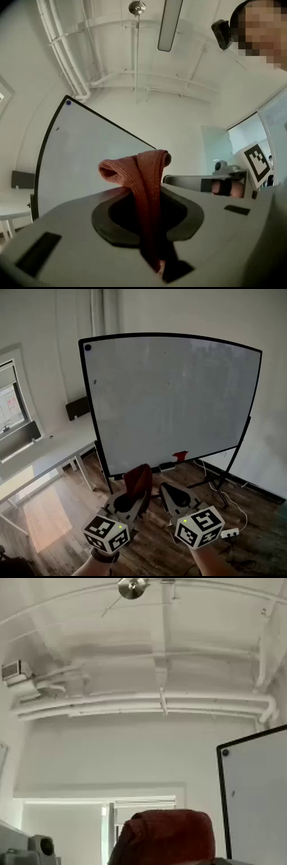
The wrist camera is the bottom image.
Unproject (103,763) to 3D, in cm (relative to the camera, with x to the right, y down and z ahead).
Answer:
(-50.1, 47.8, 217.9)

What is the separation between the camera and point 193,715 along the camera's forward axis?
2256 millimetres

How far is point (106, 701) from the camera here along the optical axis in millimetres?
2202

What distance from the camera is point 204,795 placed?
170.2 centimetres

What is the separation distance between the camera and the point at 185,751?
6.644 feet

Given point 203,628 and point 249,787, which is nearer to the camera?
point 249,787

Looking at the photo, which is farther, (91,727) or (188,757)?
(91,727)

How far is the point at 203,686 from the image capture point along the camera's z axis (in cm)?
244.8

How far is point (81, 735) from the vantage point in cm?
245.8

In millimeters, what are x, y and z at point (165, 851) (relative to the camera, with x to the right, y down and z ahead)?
(10, 97, 110)

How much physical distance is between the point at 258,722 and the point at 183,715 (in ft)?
3.253

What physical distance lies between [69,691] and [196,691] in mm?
1582

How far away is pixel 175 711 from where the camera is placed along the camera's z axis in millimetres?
2112

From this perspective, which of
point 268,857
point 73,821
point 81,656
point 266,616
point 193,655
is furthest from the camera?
point 81,656

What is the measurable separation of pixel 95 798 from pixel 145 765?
2.313 feet

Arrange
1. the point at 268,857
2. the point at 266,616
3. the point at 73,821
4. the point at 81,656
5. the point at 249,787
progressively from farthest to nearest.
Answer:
the point at 81,656
the point at 73,821
the point at 266,616
the point at 249,787
the point at 268,857

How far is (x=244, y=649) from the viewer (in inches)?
84.38

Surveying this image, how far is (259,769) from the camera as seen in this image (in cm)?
48.5

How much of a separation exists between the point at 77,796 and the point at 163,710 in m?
1.424

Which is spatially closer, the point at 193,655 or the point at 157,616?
the point at 157,616

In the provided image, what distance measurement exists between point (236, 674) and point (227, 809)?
234.9cm

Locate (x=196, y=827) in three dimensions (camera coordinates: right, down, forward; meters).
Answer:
(0.039, 0.086, 0.121)

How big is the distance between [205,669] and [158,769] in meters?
1.623
